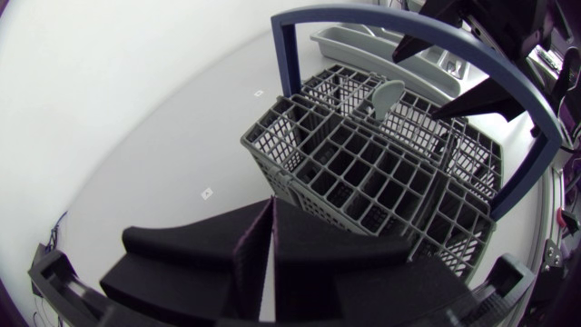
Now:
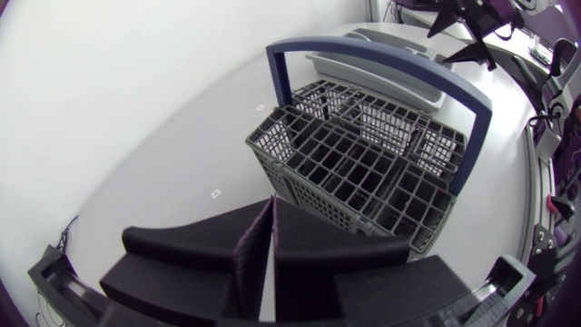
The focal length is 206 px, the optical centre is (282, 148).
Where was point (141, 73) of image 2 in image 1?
[129, 57]
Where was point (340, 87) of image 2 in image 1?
[359, 76]
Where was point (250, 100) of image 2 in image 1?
[248, 86]
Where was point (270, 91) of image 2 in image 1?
[270, 76]
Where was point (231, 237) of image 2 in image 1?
on the gripper
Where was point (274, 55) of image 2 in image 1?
[282, 29]
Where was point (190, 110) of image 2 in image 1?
[182, 96]
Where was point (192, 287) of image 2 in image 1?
on the gripper
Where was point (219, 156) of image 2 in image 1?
[212, 151]
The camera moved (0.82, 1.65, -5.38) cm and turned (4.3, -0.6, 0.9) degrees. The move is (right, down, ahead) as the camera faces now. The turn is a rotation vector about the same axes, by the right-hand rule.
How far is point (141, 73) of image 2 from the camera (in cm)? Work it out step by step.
Match in image 1: (129, 57)
Lens distortion: too large to triangulate
Depth by eye: about 47.1 cm
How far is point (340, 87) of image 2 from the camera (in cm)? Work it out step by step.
Match in image 1: (359, 76)
Lens distortion: too large to triangulate
Depth by eye: about 26.1 cm
